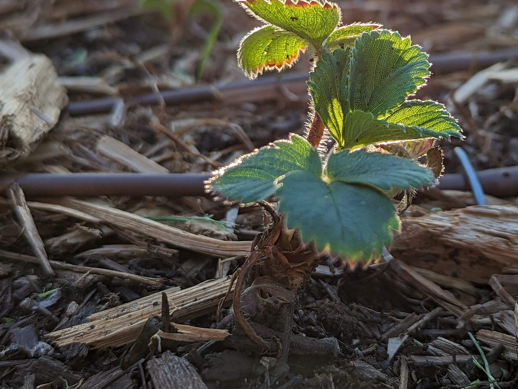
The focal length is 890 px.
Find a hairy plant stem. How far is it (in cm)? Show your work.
Location: (316, 119)
Opposite edges: (315, 147), (318, 49)
Span in the image = sqrt((318 - 315)**2 + (147 - 49)**2) = 98 px
Physical span ~ 2.4 cm
Distance = focal length * physical span / span in the image = 890 * 2.4 / 98 = 21.8 cm
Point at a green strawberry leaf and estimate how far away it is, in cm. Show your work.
Location: (337, 215)
Opposite edges: (277, 191), (391, 237)
Span in the image = sqrt((391 - 277)**2 + (237 - 191)**2) = 123 px
Physical span ~ 2.5 cm
Distance = focal length * physical span / span in the image = 890 * 2.5 / 123 = 18.1 cm
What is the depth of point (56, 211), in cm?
26.0
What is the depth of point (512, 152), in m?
0.307
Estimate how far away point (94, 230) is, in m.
0.253
